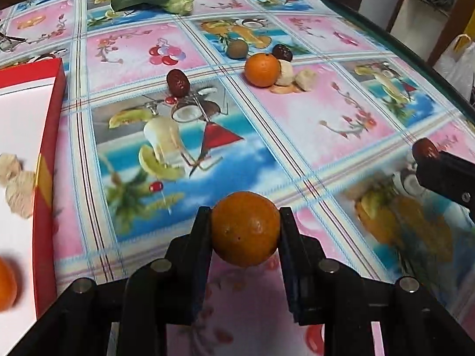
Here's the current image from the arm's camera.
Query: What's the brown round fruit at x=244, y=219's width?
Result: 0.028 metres
